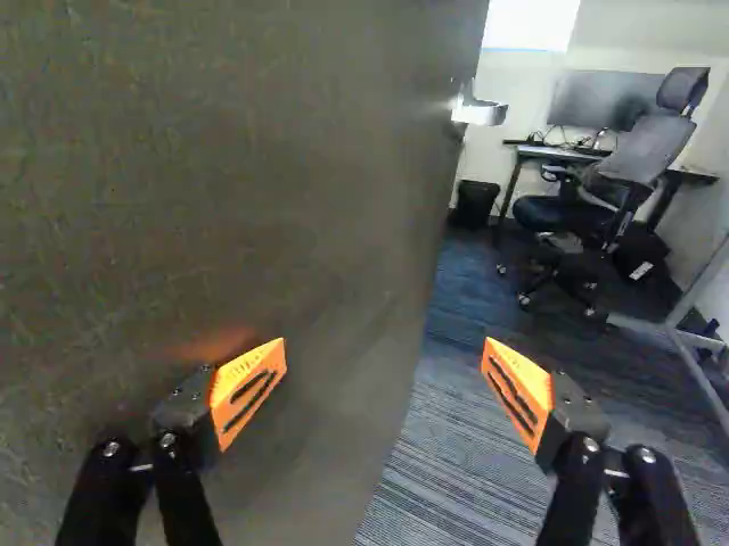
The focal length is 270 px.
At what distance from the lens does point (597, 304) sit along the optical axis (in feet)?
5.518

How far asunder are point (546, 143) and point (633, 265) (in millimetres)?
1160

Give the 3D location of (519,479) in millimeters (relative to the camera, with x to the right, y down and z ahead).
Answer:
(468, 630, 860)

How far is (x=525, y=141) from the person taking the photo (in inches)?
88.20

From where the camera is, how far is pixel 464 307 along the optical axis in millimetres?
1586

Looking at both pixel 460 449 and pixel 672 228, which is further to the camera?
pixel 672 228

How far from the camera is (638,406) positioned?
1084 millimetres

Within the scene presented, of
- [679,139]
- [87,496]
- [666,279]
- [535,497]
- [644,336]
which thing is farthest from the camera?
[666,279]

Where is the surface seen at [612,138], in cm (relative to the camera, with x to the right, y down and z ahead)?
(181.6, -111.9, 202.2)

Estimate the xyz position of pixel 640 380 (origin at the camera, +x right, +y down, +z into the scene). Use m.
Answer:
(1.203, 0.436, 1.195)

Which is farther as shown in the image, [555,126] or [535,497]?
[555,126]

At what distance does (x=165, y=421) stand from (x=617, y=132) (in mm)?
2942

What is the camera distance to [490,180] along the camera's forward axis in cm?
255.7

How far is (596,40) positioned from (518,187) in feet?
3.562

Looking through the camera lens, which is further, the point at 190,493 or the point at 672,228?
the point at 672,228

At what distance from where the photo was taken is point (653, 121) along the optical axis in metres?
1.311

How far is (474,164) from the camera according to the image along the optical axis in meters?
2.547

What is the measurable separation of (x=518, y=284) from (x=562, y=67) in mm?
1693

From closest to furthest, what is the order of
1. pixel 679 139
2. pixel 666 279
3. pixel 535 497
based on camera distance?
pixel 535 497, pixel 679 139, pixel 666 279

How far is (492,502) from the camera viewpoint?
2.653 ft

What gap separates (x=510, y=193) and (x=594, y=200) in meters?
0.882

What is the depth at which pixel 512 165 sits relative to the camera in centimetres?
242.3

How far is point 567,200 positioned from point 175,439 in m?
2.050
